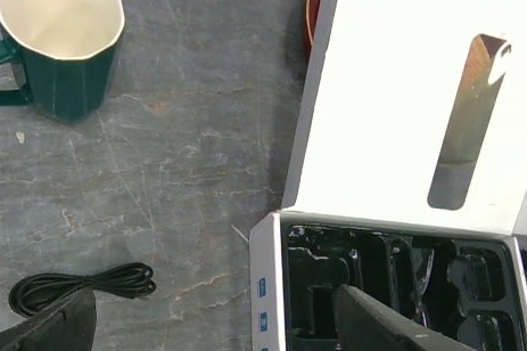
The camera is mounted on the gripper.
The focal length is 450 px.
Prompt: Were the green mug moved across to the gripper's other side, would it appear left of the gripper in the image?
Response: No

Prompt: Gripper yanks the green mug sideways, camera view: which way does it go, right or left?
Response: Right

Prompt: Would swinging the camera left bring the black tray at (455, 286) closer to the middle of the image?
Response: No

